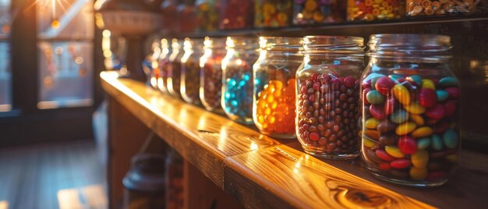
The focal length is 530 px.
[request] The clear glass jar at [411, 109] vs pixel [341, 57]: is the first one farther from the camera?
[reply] No
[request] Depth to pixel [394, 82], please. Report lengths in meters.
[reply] 0.455 meters
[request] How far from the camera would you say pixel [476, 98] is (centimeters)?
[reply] 58.0 centimeters
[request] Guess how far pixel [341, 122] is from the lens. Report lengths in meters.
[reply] 0.522 meters
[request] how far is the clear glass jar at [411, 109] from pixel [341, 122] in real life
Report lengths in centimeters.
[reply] 9.0 centimeters
